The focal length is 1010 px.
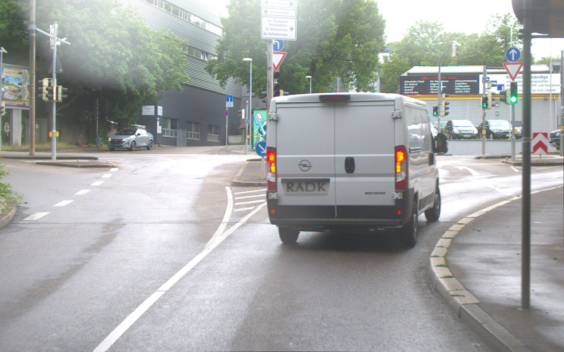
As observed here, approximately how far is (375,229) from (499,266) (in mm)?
2242

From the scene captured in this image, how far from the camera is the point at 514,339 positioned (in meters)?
7.65

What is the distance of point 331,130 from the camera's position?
538 inches

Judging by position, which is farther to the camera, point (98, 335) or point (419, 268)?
point (419, 268)

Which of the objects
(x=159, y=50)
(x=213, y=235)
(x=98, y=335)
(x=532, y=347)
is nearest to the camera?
(x=532, y=347)

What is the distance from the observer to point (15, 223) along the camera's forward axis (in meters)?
17.8

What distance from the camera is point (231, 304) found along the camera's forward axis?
982 cm

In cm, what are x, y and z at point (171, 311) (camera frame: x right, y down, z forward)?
(-100, 127, 927)

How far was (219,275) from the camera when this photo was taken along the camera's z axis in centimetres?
1200

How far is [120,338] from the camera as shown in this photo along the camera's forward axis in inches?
322

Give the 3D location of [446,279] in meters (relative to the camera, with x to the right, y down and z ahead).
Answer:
(1.78, 1.14, 10.76)

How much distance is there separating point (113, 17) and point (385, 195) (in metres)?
58.5

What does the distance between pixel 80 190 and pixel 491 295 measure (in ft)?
56.8

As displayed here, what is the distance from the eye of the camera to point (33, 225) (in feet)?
58.2

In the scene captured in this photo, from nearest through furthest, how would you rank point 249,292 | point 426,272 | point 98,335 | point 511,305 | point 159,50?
point 98,335
point 511,305
point 249,292
point 426,272
point 159,50

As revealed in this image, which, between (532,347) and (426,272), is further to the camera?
(426,272)

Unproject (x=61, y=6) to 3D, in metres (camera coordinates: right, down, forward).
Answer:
(-14.46, -10.94, 66.43)

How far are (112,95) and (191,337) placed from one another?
70.5m

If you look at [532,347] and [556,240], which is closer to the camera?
[532,347]

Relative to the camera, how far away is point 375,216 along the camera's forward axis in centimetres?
1353

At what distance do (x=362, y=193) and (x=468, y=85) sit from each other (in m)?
67.3

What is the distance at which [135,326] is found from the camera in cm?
862

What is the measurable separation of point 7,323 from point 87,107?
70028 millimetres
